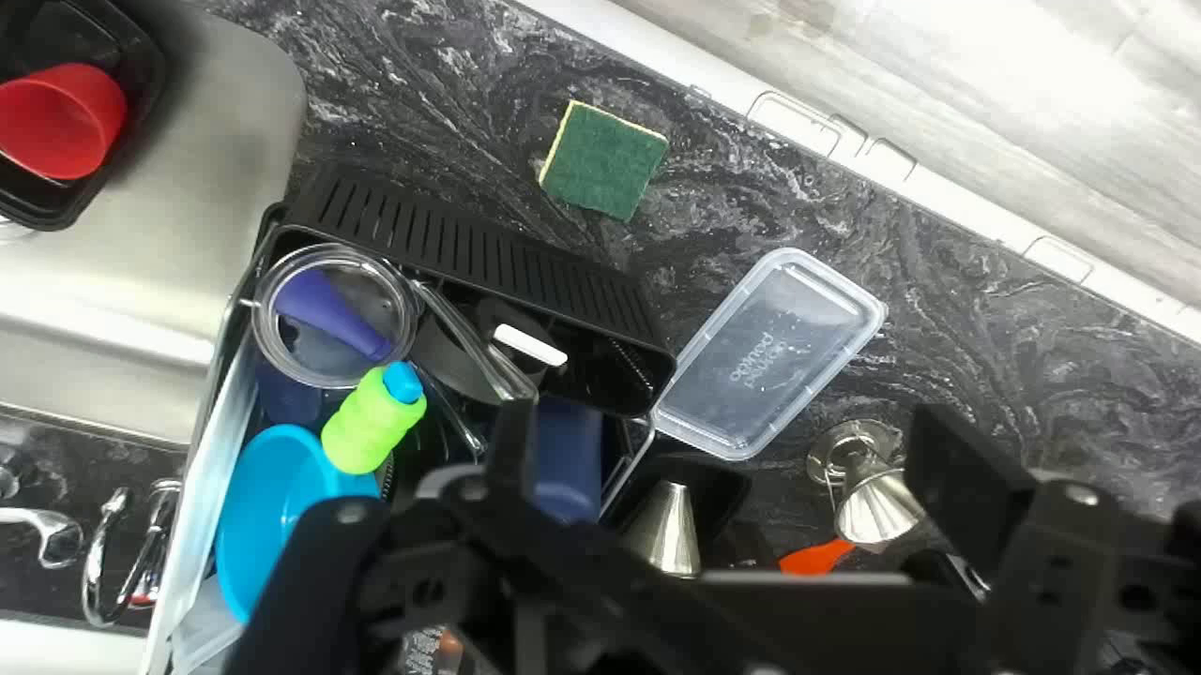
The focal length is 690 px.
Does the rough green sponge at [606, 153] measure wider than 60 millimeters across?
Yes
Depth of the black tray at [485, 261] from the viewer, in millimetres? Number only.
442
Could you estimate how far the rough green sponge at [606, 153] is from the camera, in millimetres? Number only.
522
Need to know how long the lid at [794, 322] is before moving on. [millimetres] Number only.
221
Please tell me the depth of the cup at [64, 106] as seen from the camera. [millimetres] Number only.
552
